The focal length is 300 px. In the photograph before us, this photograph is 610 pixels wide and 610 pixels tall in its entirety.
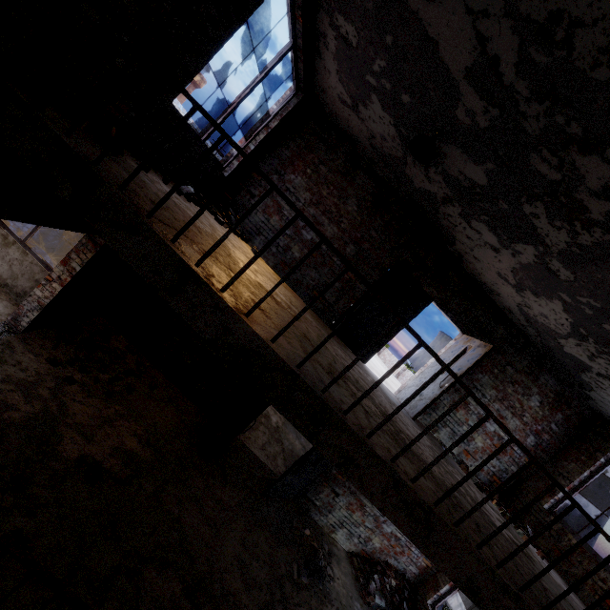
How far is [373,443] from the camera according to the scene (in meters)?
2.36

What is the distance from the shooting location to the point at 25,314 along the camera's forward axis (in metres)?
4.91

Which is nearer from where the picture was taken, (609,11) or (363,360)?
(609,11)

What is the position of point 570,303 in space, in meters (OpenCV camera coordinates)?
(4.23, -0.02, 4.86)

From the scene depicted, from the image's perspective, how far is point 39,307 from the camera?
4.90 metres

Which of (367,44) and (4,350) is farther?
(4,350)

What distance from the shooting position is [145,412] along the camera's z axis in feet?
19.0

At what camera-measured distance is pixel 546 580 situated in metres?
3.97

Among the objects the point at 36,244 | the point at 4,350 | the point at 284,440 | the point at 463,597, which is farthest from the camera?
the point at 463,597

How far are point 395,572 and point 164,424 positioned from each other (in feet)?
21.9

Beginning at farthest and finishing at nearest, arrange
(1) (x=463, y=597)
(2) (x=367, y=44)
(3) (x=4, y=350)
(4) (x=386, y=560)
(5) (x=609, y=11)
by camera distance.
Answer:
(1) (x=463, y=597)
(4) (x=386, y=560)
(3) (x=4, y=350)
(2) (x=367, y=44)
(5) (x=609, y=11)

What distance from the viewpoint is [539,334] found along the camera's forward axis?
21.5 feet

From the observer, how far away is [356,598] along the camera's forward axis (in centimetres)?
650

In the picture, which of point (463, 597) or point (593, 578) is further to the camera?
point (463, 597)

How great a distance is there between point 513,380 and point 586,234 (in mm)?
4853

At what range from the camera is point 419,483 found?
256 cm

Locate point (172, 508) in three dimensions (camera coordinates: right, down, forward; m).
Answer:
(-2.06, 3.17, 4.75)

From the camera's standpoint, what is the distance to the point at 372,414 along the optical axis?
3.25 m

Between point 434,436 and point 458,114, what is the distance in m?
6.55

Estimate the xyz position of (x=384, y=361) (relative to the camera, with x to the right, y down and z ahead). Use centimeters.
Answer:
(508, 362, 1947)

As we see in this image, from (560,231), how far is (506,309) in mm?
3515

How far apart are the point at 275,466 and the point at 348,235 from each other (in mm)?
6064

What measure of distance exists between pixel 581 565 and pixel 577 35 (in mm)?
8286
